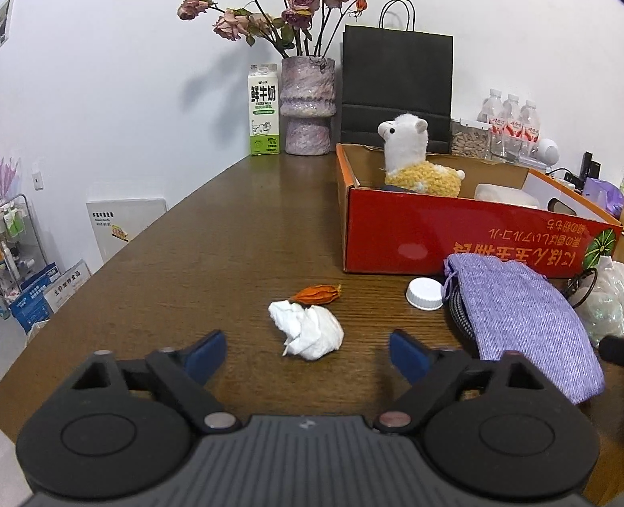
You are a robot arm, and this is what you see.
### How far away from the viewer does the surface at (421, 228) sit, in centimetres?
about 21.6 centimetres

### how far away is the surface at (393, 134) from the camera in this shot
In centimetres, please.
about 34.5 centimetres

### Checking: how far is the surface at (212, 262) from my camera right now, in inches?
about 10.4 inches

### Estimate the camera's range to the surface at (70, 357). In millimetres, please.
about 150 millimetres

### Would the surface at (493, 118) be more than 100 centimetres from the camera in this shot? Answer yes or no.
no

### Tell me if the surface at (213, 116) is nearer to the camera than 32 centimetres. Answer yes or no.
no

